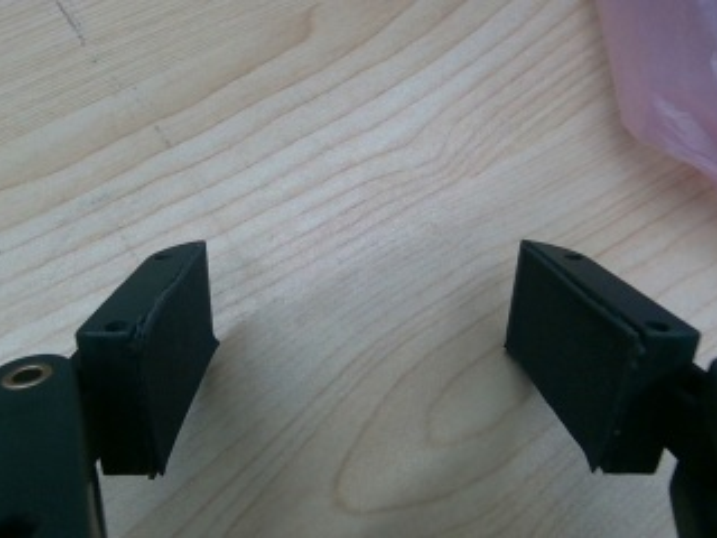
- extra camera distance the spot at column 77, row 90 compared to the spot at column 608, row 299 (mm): 68
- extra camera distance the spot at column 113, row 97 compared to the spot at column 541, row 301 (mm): 55
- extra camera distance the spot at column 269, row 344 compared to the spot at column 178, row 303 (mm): 30
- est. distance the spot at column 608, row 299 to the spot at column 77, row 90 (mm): 151
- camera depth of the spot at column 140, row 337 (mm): 64
